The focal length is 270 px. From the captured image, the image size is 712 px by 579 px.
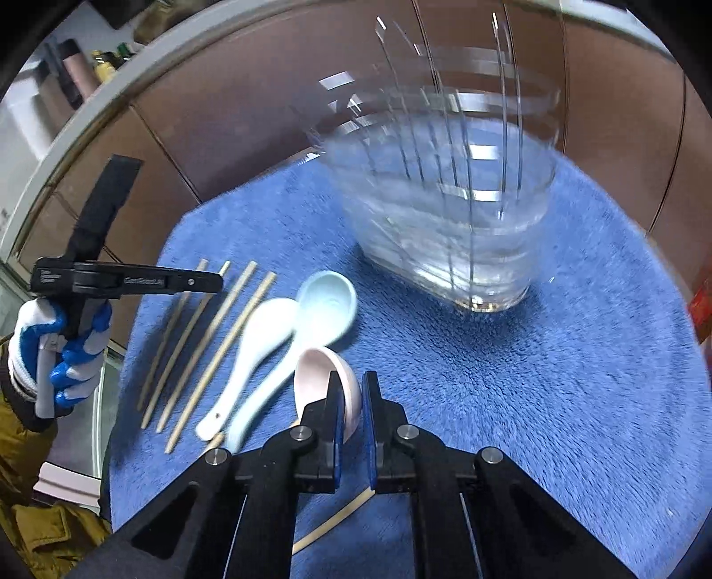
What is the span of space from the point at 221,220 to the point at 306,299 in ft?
0.794

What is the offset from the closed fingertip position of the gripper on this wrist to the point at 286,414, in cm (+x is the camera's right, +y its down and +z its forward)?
(-4.6, 3.5, 4.5)

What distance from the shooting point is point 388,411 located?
91 mm

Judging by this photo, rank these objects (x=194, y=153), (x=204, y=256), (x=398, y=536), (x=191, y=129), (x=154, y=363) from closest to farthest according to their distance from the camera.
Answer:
(x=398, y=536)
(x=154, y=363)
(x=204, y=256)
(x=191, y=129)
(x=194, y=153)

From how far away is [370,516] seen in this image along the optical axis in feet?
0.411

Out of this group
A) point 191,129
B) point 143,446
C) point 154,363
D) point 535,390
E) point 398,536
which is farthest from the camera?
point 191,129

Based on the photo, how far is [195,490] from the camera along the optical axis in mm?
51

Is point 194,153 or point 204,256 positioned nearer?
point 204,256

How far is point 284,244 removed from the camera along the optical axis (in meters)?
0.270

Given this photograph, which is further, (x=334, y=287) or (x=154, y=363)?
(x=154, y=363)

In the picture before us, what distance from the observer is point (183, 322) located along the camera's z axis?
0.253 metres

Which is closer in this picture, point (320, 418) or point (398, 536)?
point (320, 418)

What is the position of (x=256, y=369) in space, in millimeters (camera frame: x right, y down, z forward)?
(-74, 46, 199)

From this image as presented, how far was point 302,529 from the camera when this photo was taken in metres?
0.128

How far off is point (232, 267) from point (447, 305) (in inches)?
8.71

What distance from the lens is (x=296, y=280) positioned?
23.7cm

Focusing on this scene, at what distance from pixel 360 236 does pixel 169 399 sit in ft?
0.746

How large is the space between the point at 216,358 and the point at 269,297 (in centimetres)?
7.1

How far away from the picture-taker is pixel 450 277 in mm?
160

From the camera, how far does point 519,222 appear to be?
0.105 meters

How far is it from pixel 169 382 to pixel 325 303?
0.176 metres

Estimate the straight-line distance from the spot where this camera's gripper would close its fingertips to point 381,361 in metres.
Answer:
0.052

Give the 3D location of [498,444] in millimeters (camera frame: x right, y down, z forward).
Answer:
(85, 78, 128)

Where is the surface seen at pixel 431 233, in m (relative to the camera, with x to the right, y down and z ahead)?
(0.044, -0.042, 0.141)

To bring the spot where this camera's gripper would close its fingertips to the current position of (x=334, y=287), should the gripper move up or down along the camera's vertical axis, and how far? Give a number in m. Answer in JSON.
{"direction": "up", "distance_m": 0.052}

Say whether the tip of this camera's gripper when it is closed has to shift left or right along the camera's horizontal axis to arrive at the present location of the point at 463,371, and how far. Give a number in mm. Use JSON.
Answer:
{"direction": "right", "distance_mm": 69}

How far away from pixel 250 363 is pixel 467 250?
170mm
